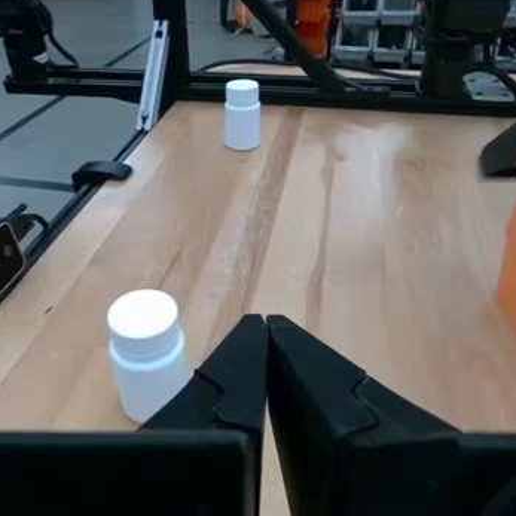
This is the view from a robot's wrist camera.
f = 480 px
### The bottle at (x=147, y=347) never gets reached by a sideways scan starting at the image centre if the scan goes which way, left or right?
right

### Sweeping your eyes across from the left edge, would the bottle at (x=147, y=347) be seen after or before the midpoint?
before

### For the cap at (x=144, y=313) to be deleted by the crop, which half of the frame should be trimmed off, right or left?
left

